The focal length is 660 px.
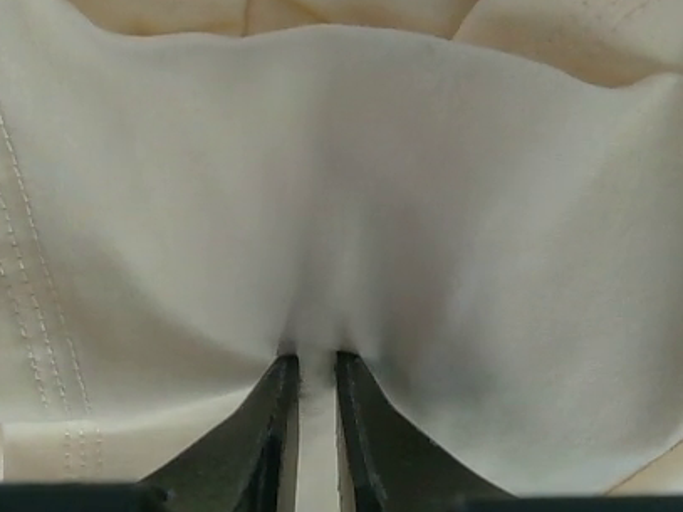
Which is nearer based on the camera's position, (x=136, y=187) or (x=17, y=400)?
(x=136, y=187)

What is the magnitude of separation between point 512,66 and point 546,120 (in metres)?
0.011

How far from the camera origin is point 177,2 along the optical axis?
112mm

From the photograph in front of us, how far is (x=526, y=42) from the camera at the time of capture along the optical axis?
11.1 cm

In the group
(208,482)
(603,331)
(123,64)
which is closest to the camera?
(208,482)

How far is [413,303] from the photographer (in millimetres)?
135

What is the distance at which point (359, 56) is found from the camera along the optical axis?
11.0 cm

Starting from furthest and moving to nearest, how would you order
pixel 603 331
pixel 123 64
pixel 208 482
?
pixel 603 331, pixel 123 64, pixel 208 482

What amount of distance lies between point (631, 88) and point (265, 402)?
8.2cm

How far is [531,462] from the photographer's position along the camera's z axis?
15.2 centimetres

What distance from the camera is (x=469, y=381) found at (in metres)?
0.145

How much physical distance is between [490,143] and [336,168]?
28 millimetres

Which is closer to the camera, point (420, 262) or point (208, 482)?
point (208, 482)

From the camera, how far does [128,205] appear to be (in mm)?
125

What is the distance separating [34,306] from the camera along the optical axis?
0.134 metres

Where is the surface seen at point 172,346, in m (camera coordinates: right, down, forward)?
(-0.036, 0.019, 0.140)

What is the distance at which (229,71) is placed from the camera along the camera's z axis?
0.113 metres

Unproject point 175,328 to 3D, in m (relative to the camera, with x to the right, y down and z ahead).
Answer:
(-0.035, 0.015, 0.138)

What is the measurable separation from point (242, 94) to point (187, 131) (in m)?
0.013

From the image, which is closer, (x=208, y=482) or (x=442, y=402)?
(x=208, y=482)

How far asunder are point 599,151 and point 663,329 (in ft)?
0.142

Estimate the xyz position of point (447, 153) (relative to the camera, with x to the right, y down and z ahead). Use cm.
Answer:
(1.9, -1.8, 11.8)

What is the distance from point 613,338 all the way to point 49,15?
0.402 feet
